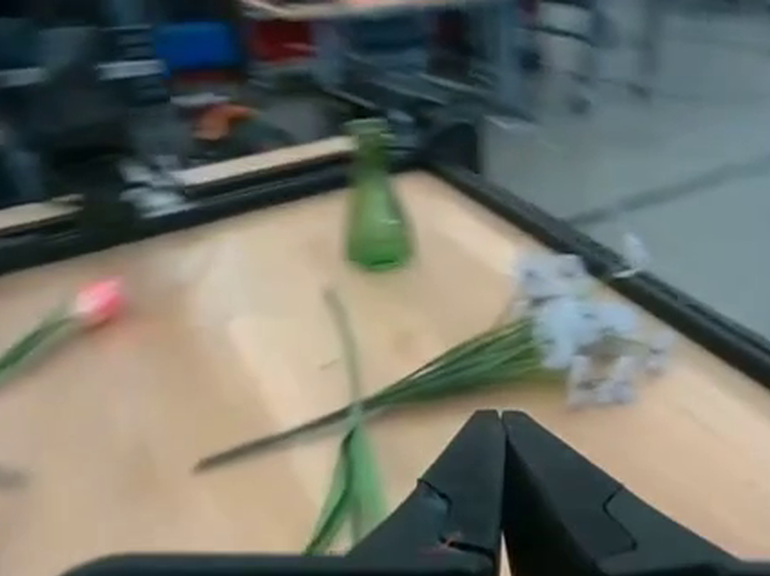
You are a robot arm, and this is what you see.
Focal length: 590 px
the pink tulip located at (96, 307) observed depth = 48.8 cm
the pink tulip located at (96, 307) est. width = 4.0 cm
